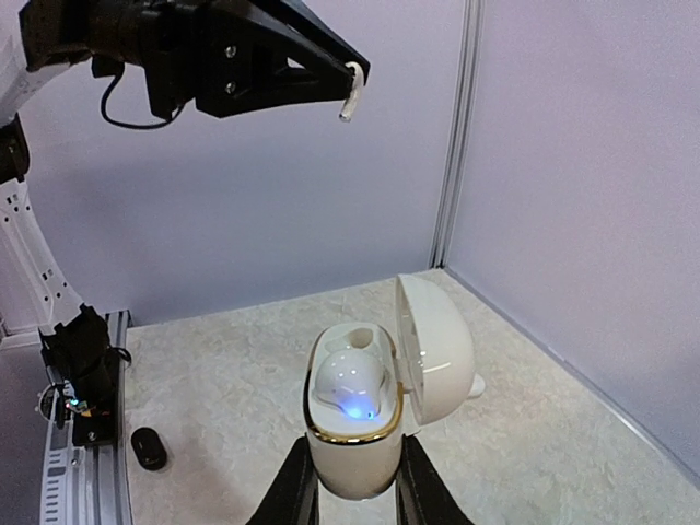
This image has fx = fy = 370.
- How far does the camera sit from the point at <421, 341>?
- 7.5 cm
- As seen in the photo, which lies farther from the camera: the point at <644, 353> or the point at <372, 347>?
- the point at <644, 353>
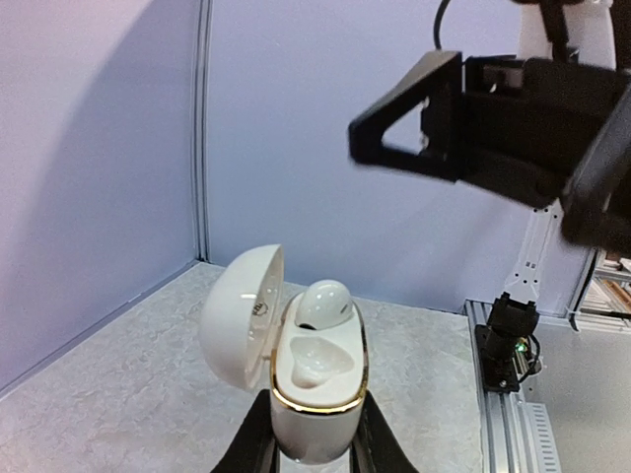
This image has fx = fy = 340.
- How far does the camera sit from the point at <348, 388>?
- 6.5 cm
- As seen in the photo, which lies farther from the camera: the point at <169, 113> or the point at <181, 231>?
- the point at <181, 231>
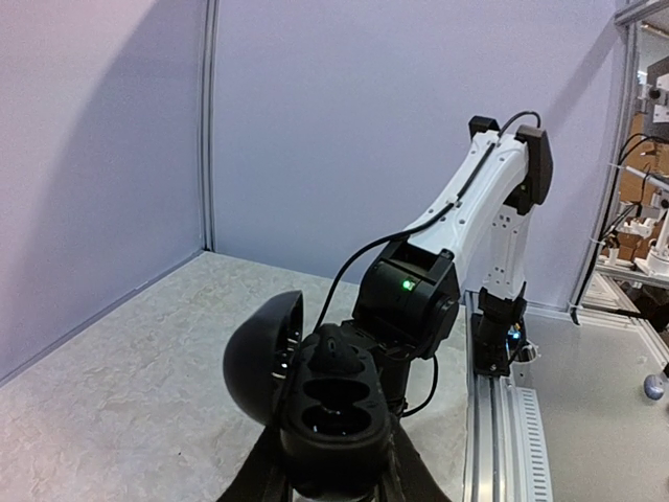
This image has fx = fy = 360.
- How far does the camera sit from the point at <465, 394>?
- 51.6 cm
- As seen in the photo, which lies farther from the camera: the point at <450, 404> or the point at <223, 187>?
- the point at <223, 187>
